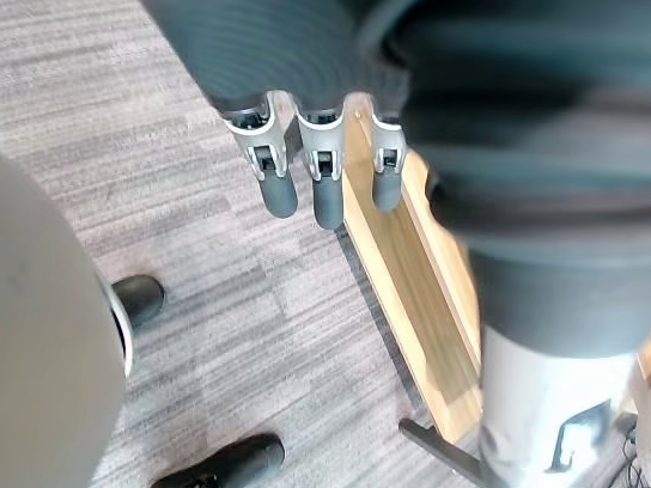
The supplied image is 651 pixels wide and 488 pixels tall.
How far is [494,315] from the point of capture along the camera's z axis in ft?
0.20

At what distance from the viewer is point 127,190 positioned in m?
0.53

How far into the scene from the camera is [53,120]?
0.51 meters

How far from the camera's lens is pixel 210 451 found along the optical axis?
520 mm

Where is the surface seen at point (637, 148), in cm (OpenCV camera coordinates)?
(3.8, -1.2, 4.2)

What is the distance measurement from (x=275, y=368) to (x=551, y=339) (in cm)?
55.4

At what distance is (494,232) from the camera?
0.179 ft

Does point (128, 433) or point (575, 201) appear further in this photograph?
point (128, 433)

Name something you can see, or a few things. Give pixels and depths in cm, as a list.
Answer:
- carpet (199,270): 54.4 cm

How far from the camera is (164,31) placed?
7.5cm

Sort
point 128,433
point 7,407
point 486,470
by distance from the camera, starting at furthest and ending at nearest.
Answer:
point 128,433, point 7,407, point 486,470

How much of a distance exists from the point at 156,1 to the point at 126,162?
53.0cm

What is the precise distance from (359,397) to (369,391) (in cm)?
2.0

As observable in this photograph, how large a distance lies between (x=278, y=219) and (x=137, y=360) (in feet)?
0.93

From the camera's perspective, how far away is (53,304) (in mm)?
150

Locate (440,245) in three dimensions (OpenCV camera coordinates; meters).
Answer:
(0.123, 0.002, 0.375)

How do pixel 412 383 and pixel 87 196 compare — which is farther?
pixel 412 383

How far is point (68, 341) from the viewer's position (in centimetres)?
15.1
